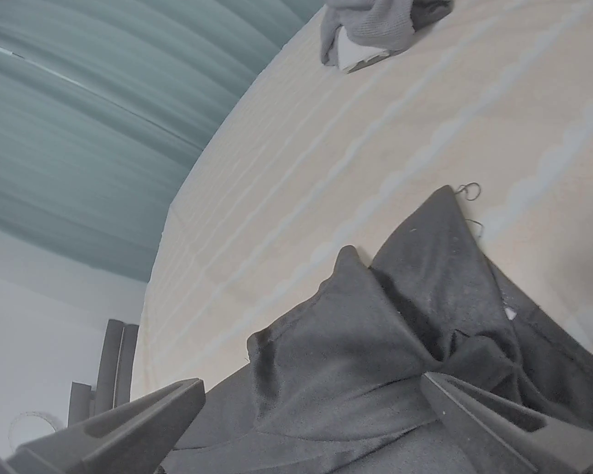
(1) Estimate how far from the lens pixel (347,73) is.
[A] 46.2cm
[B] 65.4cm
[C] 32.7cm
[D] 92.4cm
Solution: C
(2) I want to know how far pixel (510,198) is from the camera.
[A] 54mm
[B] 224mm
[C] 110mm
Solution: C
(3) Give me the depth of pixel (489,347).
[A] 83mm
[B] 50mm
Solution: A
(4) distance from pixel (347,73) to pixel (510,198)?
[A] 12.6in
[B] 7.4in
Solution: A
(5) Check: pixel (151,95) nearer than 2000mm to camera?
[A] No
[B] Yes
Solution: B
